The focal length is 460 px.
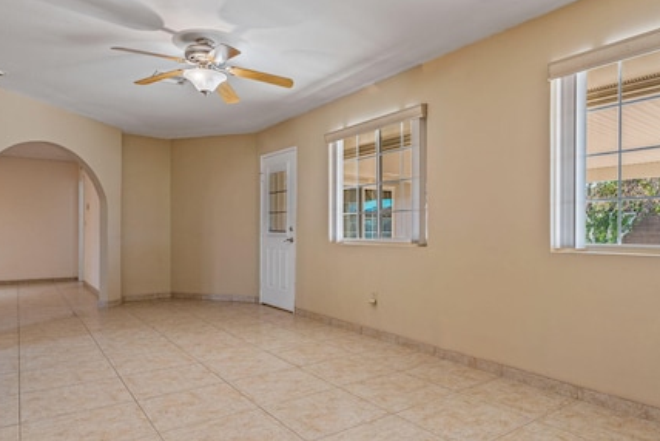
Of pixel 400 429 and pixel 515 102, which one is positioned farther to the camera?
pixel 515 102

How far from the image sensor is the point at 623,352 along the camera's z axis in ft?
8.37

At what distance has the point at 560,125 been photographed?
296 centimetres

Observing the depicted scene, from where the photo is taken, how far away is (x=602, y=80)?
2818mm

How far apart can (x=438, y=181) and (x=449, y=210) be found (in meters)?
0.29

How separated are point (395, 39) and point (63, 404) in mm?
3372

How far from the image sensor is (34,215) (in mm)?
9509

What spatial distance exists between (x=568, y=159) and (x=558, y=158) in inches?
2.3

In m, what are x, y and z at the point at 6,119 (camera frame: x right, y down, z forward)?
(-3.29, -1.03, 5.14)

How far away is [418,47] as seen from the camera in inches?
146

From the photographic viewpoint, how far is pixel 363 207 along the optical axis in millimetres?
4878

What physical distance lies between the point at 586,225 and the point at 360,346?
228cm

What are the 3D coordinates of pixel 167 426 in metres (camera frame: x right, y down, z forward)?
(-0.88, 1.13, 2.63)

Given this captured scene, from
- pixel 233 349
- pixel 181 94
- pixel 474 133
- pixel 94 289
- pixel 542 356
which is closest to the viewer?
pixel 542 356

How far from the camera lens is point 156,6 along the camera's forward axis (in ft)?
10.5

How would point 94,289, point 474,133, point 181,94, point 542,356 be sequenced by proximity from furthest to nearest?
point 94,289
point 181,94
point 474,133
point 542,356

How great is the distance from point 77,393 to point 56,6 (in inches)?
99.9

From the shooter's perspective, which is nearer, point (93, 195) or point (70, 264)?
point (93, 195)

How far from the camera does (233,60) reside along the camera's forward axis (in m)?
4.13

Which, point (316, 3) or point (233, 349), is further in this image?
point (233, 349)

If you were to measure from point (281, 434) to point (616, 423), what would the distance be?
1.86 meters

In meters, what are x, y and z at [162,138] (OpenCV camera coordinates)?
(-2.50, -1.25, 7.35)

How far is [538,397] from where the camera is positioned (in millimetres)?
2860
